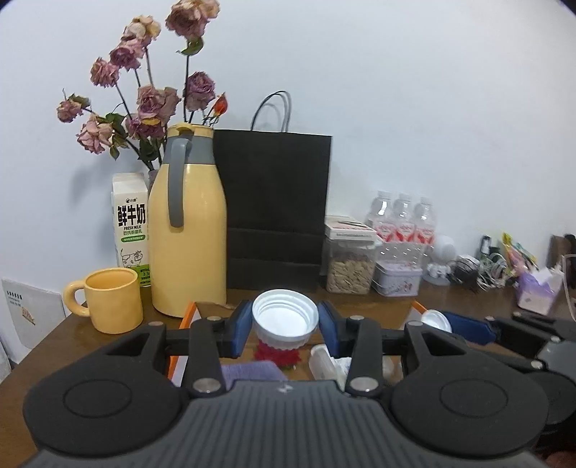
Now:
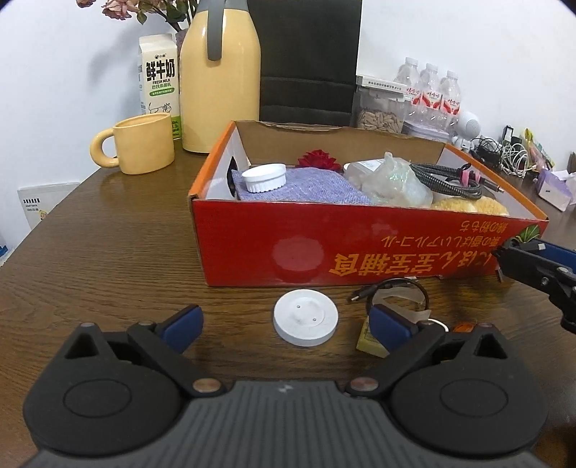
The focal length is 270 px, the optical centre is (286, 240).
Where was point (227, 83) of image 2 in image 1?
[191, 250]
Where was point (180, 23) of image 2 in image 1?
[152, 162]
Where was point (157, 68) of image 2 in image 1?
[128, 213]
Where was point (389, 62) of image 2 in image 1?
[361, 194]
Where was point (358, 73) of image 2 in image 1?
[328, 217]
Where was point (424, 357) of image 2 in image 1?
on the gripper
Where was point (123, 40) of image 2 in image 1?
[100, 164]
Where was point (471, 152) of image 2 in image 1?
[447, 276]
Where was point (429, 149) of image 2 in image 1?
[395, 315]
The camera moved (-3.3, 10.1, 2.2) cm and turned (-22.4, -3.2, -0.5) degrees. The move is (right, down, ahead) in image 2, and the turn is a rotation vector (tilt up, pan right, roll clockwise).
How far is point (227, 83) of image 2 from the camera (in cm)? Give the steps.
Match in image 1: (191, 250)
Lens distortion: too large to triangulate
Depth ~ 35.3 cm
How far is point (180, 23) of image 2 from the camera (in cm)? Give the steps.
Match in image 1: (152, 162)
Lens distortion: too large to triangulate
Depth ~ 39.4 cm
